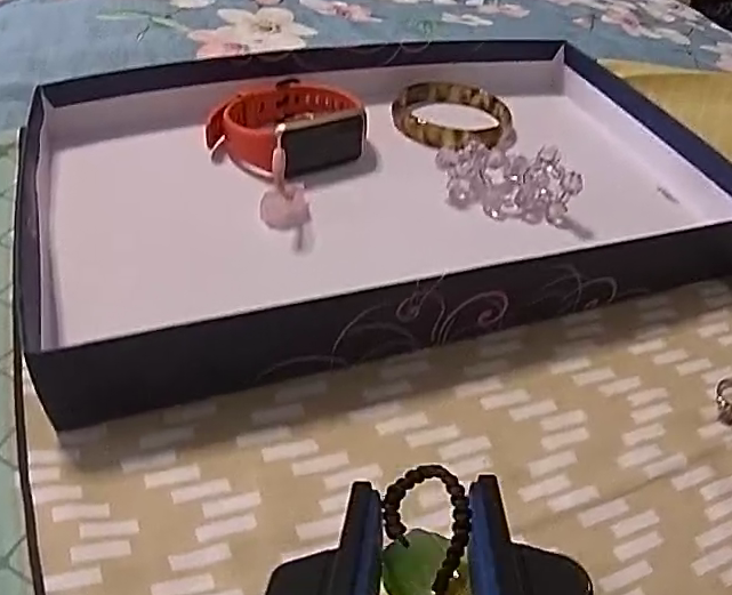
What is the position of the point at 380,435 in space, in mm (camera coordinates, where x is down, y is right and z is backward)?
(41, 4, -205)

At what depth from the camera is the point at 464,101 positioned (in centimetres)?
37.5

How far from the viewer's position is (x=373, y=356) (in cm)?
22.5

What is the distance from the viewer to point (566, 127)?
1.215 ft

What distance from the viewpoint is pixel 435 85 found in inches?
14.61

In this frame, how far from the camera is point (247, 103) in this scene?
32.5 cm

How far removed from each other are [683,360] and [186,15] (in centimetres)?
53.3

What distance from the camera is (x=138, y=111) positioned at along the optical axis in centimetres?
32.5

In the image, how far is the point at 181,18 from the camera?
58.3cm

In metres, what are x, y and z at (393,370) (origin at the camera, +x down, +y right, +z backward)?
(0.023, 0.009, -0.225)

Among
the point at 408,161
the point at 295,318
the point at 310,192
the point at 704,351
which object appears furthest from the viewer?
the point at 408,161

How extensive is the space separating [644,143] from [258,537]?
0.286 m

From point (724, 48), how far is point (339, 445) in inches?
34.58

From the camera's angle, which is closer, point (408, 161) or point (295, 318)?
point (295, 318)

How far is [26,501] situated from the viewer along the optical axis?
17.5cm

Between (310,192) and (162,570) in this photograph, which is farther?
(310,192)

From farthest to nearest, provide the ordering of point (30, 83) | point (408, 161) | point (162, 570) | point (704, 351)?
point (30, 83) > point (408, 161) > point (704, 351) > point (162, 570)

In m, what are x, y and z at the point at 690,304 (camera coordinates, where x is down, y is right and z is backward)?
(0.002, 0.130, -0.262)

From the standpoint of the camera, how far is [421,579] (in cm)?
12.2

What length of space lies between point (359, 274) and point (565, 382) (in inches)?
3.31

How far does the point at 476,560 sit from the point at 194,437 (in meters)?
0.121

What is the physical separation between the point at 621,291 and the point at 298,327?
127 mm

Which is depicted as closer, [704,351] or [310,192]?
[704,351]
